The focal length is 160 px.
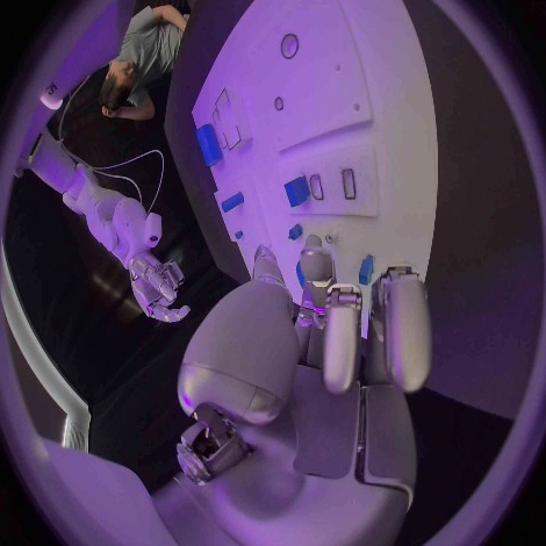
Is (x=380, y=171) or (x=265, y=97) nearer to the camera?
(x=380, y=171)

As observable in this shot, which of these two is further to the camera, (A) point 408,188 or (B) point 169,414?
(B) point 169,414

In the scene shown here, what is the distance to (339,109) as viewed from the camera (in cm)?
9.8

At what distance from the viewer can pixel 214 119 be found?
20.1 cm

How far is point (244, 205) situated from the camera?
0.260 metres

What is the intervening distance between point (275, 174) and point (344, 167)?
0.093 m

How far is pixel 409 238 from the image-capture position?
0.366ft

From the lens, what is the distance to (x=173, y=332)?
1.029 metres

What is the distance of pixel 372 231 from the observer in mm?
140

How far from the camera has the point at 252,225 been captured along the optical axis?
27.4cm

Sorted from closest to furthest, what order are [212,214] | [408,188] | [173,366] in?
1. [408,188]
2. [212,214]
3. [173,366]

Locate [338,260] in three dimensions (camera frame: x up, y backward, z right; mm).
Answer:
(13, -193, 84)

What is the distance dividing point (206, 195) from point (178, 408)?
759 mm

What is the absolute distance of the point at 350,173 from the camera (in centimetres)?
12.1

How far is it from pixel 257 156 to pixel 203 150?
0.359ft

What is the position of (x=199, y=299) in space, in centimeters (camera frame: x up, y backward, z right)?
(-14.6, -103.6, -51.6)

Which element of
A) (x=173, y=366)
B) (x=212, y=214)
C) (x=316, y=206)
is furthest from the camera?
(x=173, y=366)

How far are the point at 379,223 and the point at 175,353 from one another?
112.3 cm

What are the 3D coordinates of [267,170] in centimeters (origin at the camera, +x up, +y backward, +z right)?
(11.0, -19.5, -0.7)

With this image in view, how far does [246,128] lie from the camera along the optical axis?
0.175m

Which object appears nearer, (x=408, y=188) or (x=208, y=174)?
(x=408, y=188)

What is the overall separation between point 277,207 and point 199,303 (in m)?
0.999

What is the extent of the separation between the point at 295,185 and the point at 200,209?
0.424 metres
